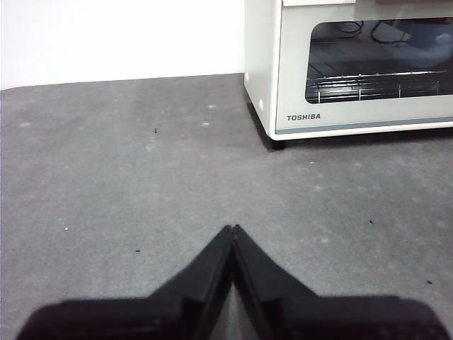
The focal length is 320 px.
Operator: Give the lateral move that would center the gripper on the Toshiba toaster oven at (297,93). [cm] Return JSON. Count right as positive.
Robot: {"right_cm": 7.6}
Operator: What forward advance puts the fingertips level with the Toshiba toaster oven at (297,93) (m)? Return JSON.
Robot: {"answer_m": 0.279}
